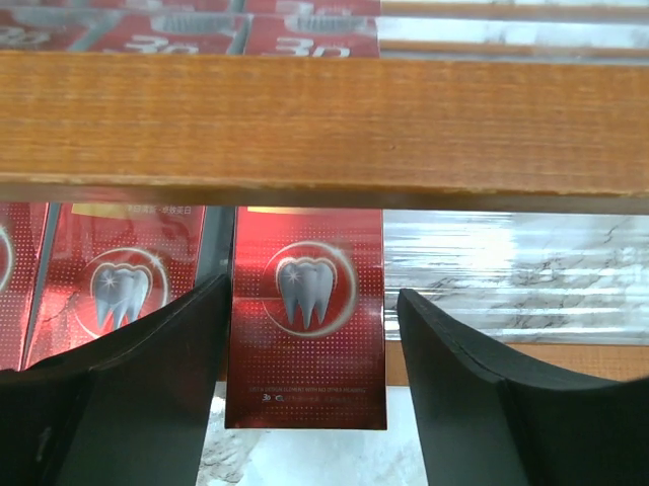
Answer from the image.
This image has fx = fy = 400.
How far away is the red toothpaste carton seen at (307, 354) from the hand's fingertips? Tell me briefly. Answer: 31 mm from the fingertips.
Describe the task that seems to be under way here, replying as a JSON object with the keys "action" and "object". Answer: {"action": "grasping", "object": "red box with a tooth picture"}
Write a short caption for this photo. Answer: Gripper around a red tooth-printed box
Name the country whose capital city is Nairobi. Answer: Nairobi is the capital of Kenya.
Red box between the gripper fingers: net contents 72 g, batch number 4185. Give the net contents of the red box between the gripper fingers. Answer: 72 g
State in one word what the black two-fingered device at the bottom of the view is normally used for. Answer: Gripping
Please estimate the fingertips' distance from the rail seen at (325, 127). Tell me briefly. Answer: Around 103 mm to the rail seen at (325, 127).
